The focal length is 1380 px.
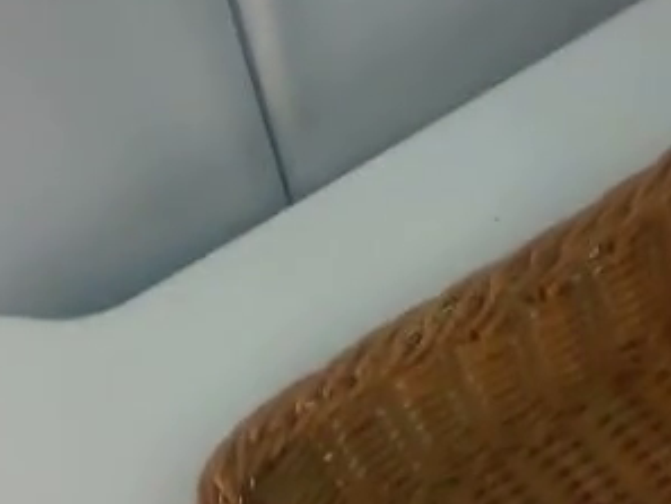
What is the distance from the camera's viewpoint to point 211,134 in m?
0.498

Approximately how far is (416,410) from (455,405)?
1.3 cm

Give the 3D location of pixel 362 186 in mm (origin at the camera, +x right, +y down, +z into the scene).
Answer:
(10, -24, 503)

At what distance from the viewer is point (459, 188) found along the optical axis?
496 millimetres

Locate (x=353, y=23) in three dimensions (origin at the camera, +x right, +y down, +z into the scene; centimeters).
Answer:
(0.7, -8.0, 49.6)

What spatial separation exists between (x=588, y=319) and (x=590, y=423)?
3.7cm

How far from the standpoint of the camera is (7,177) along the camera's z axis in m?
0.460

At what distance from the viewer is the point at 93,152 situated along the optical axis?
1.552ft

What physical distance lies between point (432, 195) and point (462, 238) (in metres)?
0.021

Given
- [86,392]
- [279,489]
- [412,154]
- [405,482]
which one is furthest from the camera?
[412,154]

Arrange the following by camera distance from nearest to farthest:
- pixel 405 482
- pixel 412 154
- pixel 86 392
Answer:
pixel 405 482 → pixel 86 392 → pixel 412 154

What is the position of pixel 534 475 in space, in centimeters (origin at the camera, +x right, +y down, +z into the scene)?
(6.2, 7.0, 42.7)

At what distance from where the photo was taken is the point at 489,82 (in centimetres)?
56.9

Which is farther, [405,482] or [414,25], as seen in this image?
[414,25]

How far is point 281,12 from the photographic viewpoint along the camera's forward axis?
1.550ft

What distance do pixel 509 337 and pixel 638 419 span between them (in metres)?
0.058

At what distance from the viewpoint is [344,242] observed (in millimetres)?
491

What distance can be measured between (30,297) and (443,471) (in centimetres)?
17.4

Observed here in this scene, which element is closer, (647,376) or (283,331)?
(647,376)

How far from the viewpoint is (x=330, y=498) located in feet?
1.341

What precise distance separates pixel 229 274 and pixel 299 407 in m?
0.109

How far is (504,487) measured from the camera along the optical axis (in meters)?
0.426
